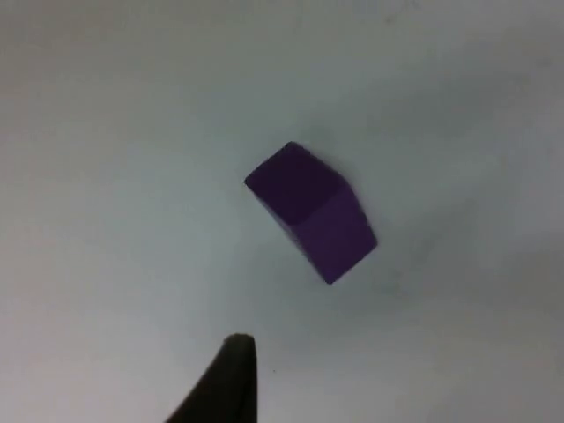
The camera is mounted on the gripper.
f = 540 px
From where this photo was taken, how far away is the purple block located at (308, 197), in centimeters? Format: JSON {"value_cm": 22.0}
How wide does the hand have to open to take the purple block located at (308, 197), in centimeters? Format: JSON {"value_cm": 3.3}
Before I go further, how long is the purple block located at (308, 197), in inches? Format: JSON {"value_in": 2.3}
